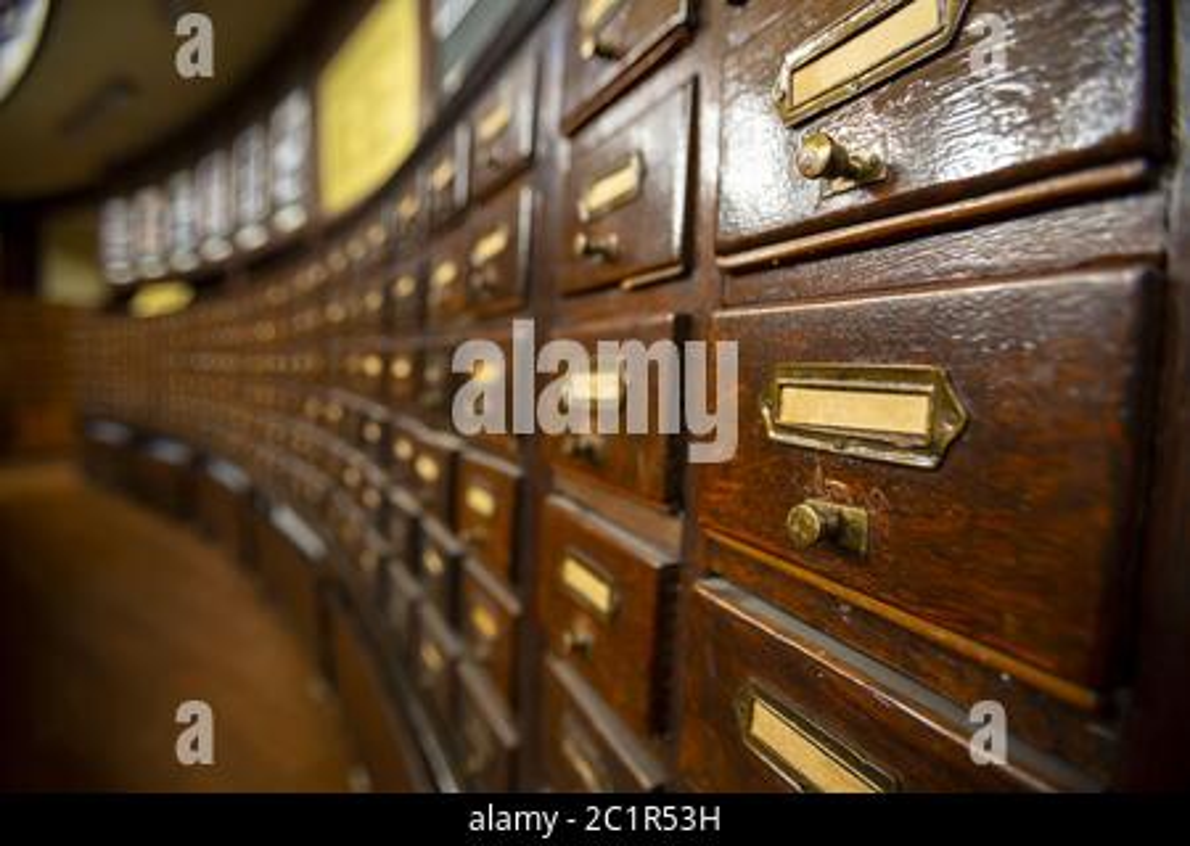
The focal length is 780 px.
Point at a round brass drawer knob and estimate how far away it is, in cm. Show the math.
Location: (834, 159)
Opposite edges: (799, 152), (881, 173)
Size in pixels = √((881 - 799)² + (173 - 152)²) = 85 px
Actual size ≈ 3.1 cm
Depth = focal length · actual size / size in pixels = 780 · 3.1 / 85 = 28.4 cm
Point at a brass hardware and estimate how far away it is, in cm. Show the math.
Location: (866, 411)
Opposite edges: (762, 403), (966, 421)
Size in pixels = √((966 - 762)² + (421 - 403)²) = 205 px
Actual size ≈ 7.4 cm
Depth = focal length · actual size / size in pixels = 780 · 7.4 / 205 = 28.2 cm
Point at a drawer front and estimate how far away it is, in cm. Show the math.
Location: (950, 461)
Opposite edges: (744, 413), (1135, 498)
Size in pixels = √((1135 - 744)² + (498 - 413)²) = 400 px
Actual size ≈ 13.0 cm
Depth = focal length · actual size / size in pixels = 780 · 13.0 / 400 = 25.4 cm
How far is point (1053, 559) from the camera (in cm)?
22.7
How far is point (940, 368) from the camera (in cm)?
25.7
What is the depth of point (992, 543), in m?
0.24
